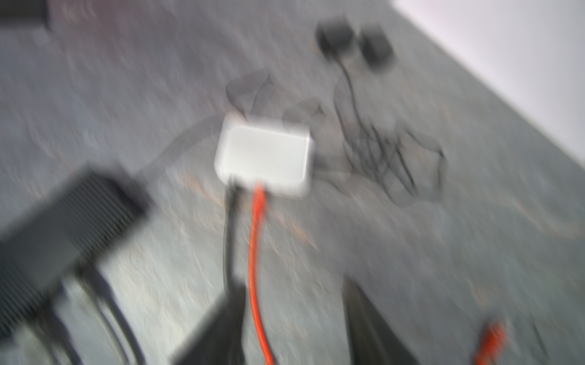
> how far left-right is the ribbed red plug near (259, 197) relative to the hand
left 3.9 centimetres
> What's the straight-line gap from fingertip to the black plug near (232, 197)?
about 15.6 centimetres
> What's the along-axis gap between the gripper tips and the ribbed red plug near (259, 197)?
about 14.0 centimetres
